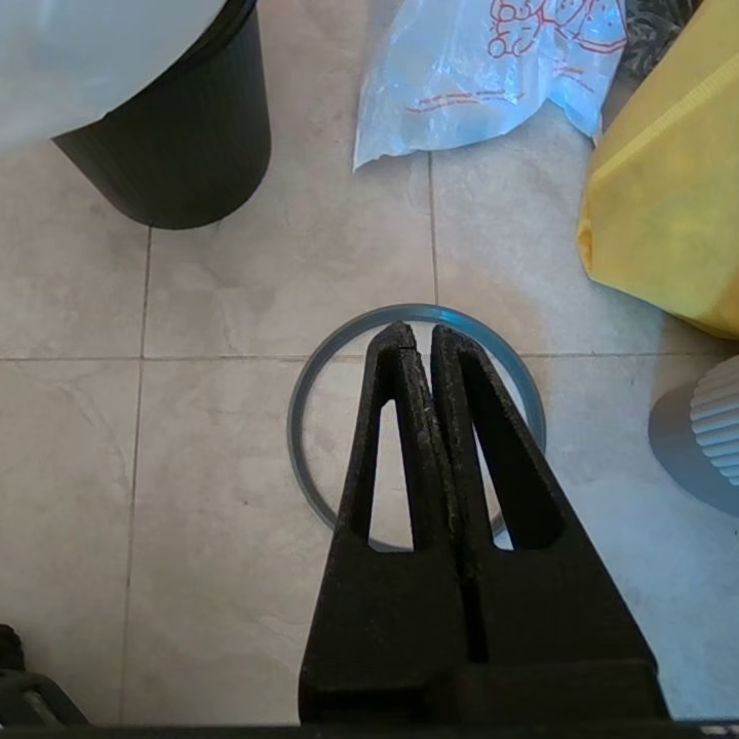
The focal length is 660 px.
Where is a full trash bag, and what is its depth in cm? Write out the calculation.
Location: (487, 72)
Edges: (363, 85), (611, 85)
Size in the image = 611 − 363 = 248 px
Physical size ≈ 25.0 cm
Distance = focal length × physical size / size in the image = 660 × 25.0 / 248 = 66.5 cm
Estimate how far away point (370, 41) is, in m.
0.753
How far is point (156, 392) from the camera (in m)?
0.664
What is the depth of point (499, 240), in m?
0.705
